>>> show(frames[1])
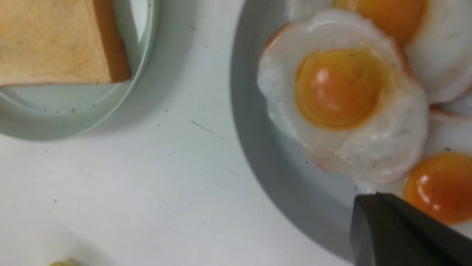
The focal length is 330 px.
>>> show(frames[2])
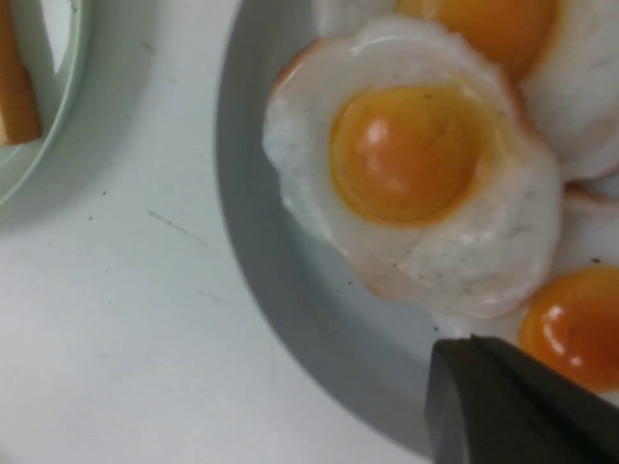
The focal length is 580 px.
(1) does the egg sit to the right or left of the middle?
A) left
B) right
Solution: B
